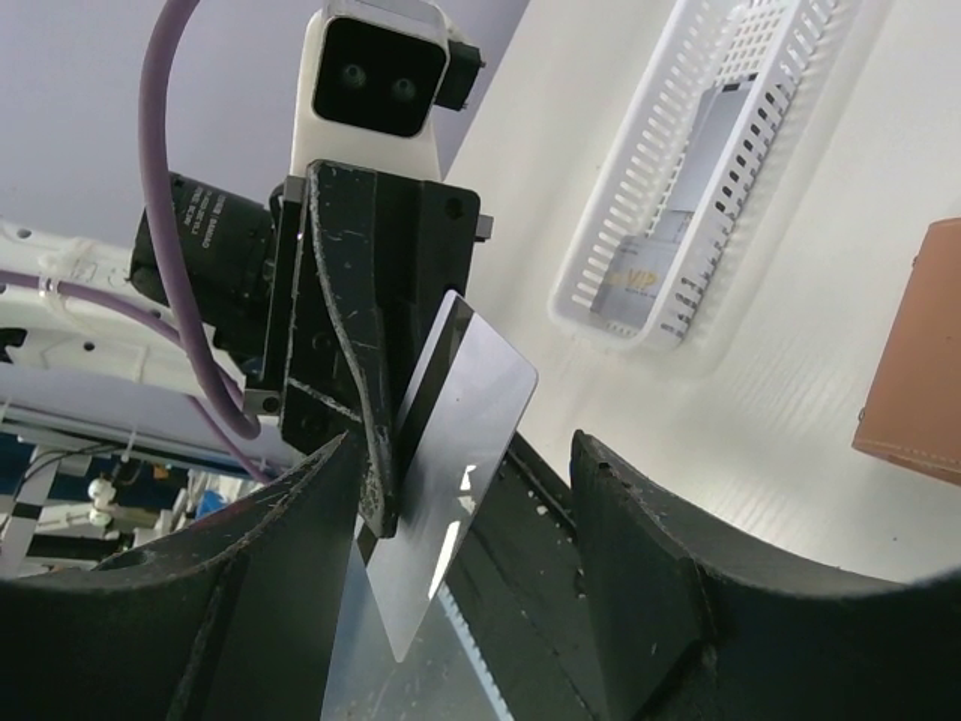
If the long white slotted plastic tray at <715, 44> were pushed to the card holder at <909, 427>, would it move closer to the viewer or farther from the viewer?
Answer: Closer
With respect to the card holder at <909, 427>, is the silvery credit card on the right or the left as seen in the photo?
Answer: Left
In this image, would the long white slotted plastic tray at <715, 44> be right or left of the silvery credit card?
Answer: Right
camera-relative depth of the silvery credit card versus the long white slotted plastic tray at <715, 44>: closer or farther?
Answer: Closer
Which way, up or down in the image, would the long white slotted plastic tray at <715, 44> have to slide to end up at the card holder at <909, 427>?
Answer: Down
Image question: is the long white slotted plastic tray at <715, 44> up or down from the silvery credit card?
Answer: Up
